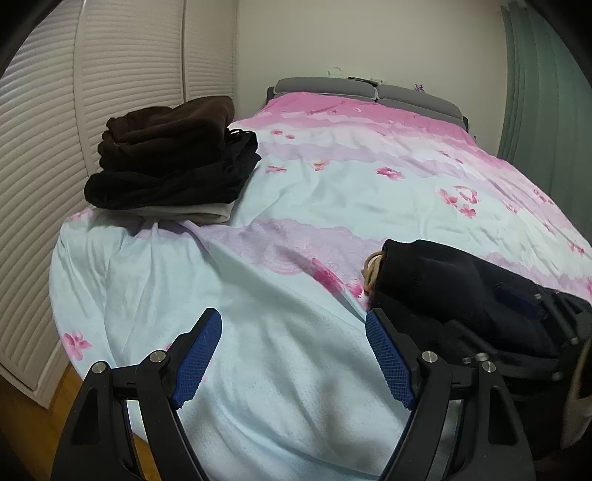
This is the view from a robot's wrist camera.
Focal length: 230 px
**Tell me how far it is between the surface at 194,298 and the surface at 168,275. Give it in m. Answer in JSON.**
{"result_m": 0.046}

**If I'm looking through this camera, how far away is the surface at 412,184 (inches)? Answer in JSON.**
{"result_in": 15.9}

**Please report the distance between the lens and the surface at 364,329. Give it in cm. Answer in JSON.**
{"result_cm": 18.2}

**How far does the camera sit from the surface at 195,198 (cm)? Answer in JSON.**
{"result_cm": 31.8}

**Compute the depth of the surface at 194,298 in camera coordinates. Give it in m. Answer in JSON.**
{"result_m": 0.244}

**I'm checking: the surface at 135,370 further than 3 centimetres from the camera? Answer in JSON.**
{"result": true}

